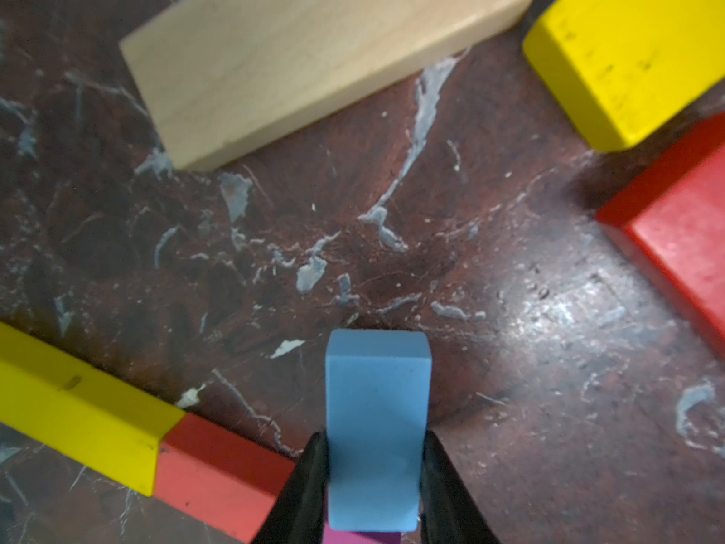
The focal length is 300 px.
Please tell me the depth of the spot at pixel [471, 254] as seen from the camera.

8.5 centimeters

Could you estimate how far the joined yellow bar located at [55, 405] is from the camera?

11.6 centimeters

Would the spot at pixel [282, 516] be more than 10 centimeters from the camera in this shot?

No

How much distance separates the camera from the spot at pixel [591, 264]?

7.9 centimeters

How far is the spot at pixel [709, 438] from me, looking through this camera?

8.5 centimeters

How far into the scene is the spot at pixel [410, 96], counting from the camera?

7.7 centimeters

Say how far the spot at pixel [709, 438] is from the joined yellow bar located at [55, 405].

21.6 centimeters

